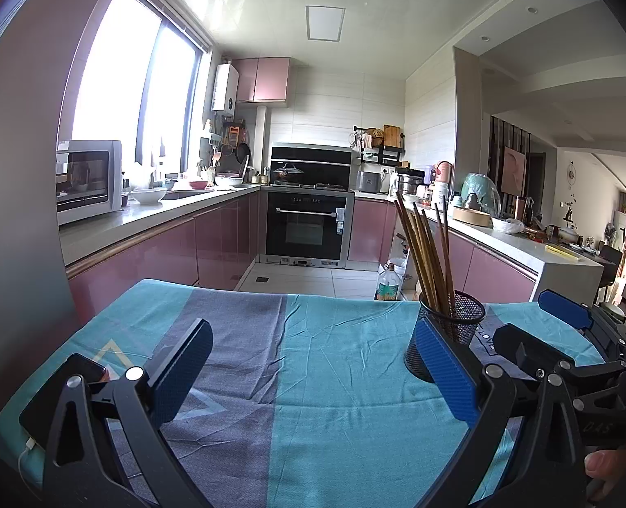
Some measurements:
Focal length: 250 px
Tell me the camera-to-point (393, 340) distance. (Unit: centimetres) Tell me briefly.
It's 34.7 cm away.
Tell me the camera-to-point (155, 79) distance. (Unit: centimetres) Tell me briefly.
It's 126.5 cm away.
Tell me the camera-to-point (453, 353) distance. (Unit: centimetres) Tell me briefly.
It's 7.7 cm away.
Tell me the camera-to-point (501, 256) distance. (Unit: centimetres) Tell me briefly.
It's 76.5 cm away.
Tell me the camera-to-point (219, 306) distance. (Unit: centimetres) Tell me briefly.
It's 38.9 cm away.
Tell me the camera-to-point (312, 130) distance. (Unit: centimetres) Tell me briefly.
It's 270.9 cm away.
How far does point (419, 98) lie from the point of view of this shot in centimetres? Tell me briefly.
Estimated at 212.6 cm.
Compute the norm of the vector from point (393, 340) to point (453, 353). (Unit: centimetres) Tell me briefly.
Roughly 29.3 cm in a straight line.
